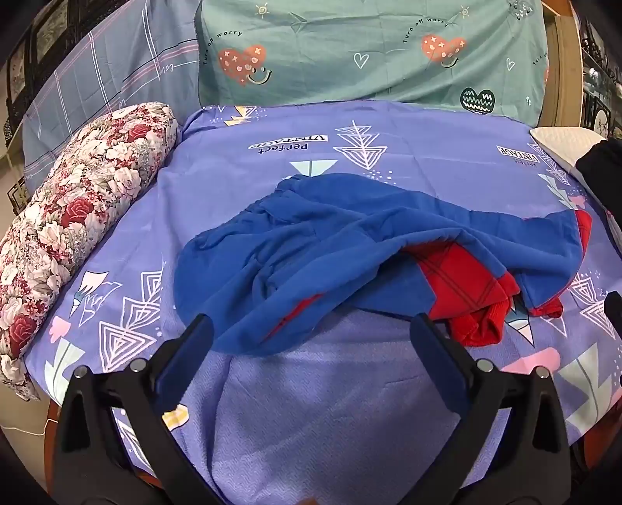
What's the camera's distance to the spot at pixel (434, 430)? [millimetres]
approximately 109 millimetres
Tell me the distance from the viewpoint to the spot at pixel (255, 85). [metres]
approximately 0.585 metres
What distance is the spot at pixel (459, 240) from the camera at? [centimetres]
approximately 15.7 centimetres
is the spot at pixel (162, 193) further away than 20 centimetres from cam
yep
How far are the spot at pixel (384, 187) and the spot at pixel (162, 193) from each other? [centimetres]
approximately 41.6 centimetres
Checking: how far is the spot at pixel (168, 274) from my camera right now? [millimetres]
approximately 258 millimetres
